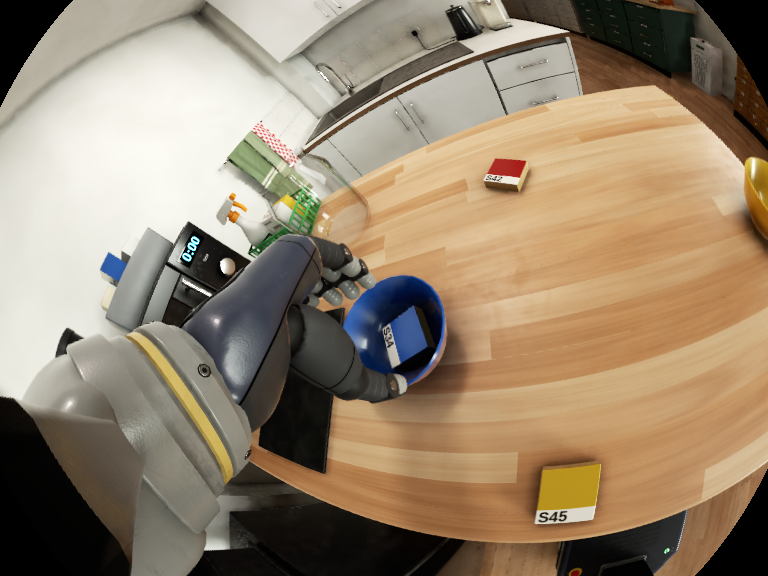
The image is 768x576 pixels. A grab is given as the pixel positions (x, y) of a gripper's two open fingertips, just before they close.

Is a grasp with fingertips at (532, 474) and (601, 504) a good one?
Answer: Yes

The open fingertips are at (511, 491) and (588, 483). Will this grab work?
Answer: No

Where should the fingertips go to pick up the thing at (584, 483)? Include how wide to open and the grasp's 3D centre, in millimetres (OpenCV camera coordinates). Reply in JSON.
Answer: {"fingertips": [[528, 493], [605, 486]], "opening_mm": 81, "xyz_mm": [177, 197, 144]}

